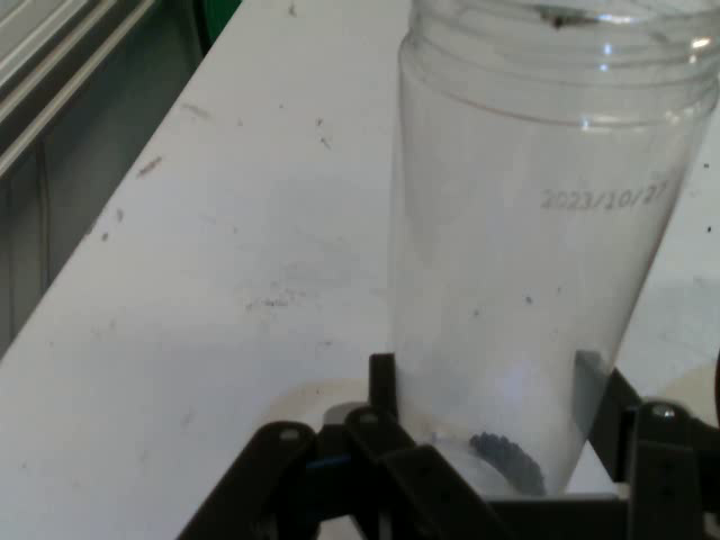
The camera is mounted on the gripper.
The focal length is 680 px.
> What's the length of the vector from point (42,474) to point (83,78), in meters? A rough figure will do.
roughly 0.38 meters
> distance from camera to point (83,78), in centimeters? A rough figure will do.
roughly 55 centimeters
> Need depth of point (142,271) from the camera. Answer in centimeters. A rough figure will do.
roughly 33 centimeters
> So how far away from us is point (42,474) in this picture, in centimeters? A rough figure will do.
roughly 26 centimeters
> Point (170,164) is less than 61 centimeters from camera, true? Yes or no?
yes
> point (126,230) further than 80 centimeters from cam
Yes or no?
no
